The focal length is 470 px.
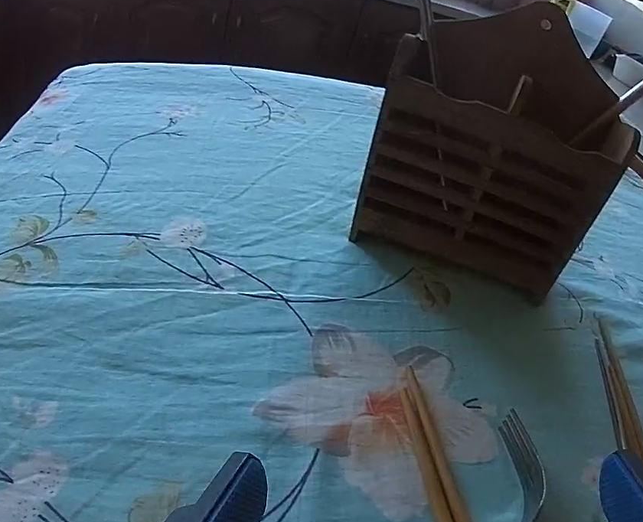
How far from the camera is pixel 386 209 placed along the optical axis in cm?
32.1

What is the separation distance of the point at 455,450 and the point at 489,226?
151 mm

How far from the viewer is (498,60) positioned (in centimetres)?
28.5

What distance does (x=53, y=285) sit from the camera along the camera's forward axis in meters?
0.258

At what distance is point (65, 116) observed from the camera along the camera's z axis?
1.407 ft

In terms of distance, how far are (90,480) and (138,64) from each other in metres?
0.521

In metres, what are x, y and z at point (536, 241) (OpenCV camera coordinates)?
(0.142, -0.016, 0.296)

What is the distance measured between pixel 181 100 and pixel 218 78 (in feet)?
0.264

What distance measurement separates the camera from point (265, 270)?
0.296 meters

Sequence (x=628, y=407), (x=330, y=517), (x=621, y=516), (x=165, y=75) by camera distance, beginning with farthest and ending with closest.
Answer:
(x=165, y=75) > (x=628, y=407) > (x=330, y=517) > (x=621, y=516)

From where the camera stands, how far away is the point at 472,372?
0.262 metres

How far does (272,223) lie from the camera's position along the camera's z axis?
0.336m

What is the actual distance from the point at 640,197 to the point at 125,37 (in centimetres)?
131.9

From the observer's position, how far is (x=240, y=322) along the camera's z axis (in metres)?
0.261

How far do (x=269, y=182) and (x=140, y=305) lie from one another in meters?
0.159

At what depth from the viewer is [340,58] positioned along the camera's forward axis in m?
1.314

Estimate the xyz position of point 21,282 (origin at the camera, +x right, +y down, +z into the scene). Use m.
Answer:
(-0.190, 0.005, 0.257)

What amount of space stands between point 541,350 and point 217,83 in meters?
0.449

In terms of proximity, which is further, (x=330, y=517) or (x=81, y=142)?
(x=81, y=142)

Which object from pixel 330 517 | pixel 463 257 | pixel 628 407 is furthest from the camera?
pixel 463 257

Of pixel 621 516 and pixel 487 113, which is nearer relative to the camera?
pixel 621 516

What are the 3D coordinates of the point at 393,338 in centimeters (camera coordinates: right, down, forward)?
(4.1, 4.5, 27.4)

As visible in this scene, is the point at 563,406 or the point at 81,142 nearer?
the point at 563,406
